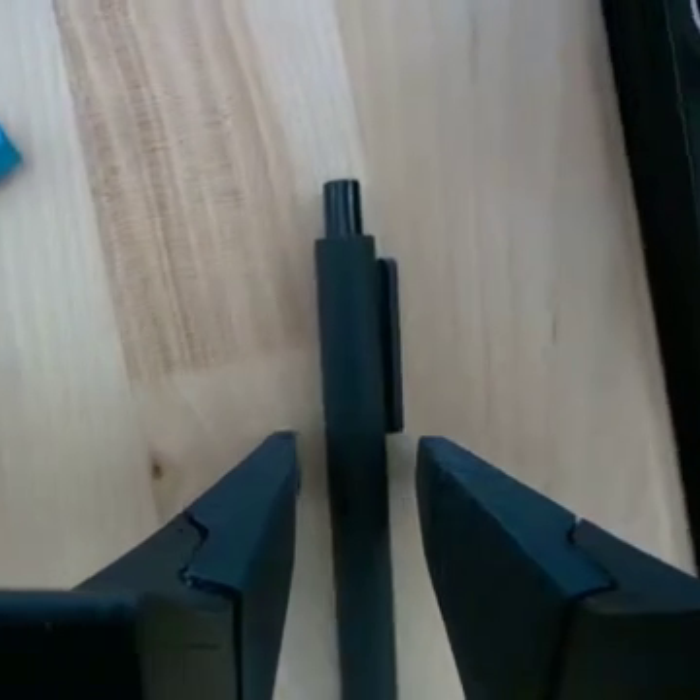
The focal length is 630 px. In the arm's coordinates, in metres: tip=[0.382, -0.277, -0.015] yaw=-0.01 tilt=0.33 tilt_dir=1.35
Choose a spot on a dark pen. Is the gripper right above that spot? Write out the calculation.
Dark pen: pixel (352, 331)
Going straight down, the gripper lands at: (339, 466)
Offset right in the image ~ -0.001 m
Offset up in the image ~ 0.023 m
Image right, in the arm's axes = (cos(yaw), sin(yaw)) = (cos(-0.01), sin(-0.01)) = (1.000, -0.010)
Image up, in the arm's axes = (-sin(yaw), cos(yaw)) = (0.010, 1.000)
Move = offset right * image right + offset up * image up = -0.001 * (1.000, -0.010) + 0.023 * (0.010, 1.000) = (-0.001, 0.023) m
Goal = tip + move = (0.382, -0.277) + (-0.001, 0.023) = (0.381, -0.254) m
Distance to move = sqrt((-0.001)**2 + 0.023**2) = 0.023 m
Lined up (within 0.02 m)? 0.023 >= 0.02, so no
